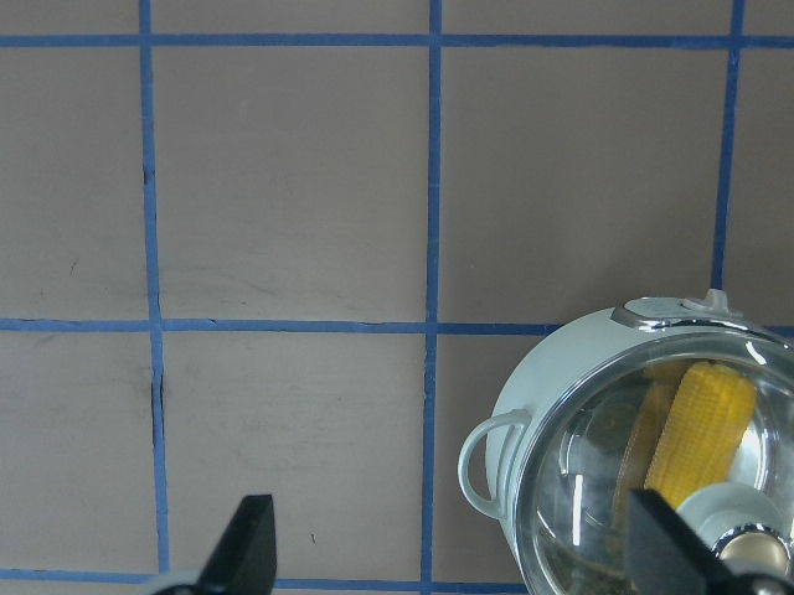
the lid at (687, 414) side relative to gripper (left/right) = right
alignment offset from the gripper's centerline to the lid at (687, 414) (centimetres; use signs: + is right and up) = (19.4, -5.2)
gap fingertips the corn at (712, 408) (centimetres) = 31.9
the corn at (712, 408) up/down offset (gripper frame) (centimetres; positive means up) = -4.5
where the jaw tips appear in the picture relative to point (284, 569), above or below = above
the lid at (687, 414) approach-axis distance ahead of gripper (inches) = 9.7
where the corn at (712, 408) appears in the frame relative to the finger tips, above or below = above
